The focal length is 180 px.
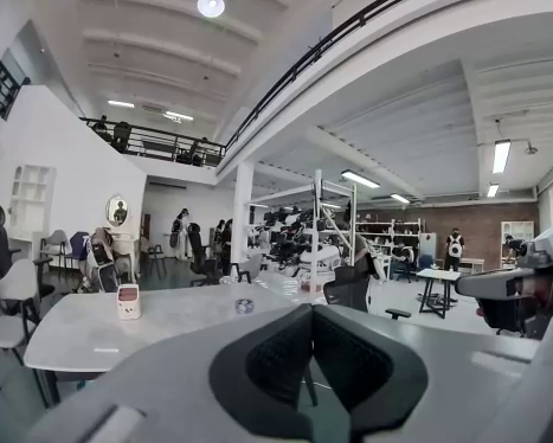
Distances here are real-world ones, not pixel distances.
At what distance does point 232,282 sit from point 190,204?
437.5 centimetres

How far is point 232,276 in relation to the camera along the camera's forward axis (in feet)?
8.123

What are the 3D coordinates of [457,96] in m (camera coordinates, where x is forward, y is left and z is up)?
(1.064, -1.872, 1.388)

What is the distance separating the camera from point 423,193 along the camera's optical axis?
15.081ft

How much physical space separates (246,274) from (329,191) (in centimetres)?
135.6

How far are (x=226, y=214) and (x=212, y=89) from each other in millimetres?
4873

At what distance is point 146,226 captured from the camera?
15.151ft

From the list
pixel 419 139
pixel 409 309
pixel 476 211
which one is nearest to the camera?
pixel 419 139

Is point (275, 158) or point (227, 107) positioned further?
point (227, 107)

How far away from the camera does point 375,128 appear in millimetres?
2138

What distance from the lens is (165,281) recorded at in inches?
130.58

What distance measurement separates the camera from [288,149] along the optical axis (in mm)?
3317

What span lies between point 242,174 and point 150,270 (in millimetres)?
3096

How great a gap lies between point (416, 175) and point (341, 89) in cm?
346.9

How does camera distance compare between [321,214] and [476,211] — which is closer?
[321,214]

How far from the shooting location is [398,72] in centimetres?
94.9

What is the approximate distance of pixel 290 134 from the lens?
2247 mm

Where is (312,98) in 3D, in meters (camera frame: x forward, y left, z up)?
(1.634, -0.327, 1.293)

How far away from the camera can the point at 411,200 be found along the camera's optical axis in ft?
15.147

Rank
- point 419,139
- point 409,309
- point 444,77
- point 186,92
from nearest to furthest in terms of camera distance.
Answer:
point 444,77
point 419,139
point 409,309
point 186,92

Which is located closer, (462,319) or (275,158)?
(462,319)

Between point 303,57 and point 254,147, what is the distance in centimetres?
166.2

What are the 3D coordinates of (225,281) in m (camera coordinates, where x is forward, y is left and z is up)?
(2.216, 0.651, -0.745)
